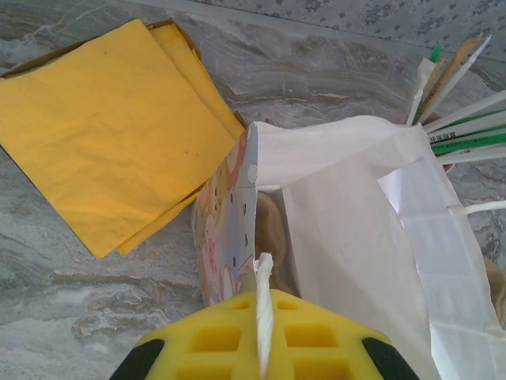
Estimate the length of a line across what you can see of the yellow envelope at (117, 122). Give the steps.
Physical span: about 19.7 cm
Edge pixels: (38, 187), (179, 73)
Apparent span = sqrt((179 - 38)^2 + (187 - 73)^2) = 181 px
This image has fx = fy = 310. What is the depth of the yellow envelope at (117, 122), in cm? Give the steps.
Distance from the camera = focal length * physical span / apparent span = 310 * 19.7 / 181 = 33.7 cm
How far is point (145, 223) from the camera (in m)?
0.320
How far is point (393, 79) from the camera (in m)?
0.555
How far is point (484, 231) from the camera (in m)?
0.549
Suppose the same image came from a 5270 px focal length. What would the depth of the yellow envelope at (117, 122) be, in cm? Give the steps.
Distance from the camera = focal length * physical span / apparent span = 5270 * 19.7 / 181 = 573.6 cm
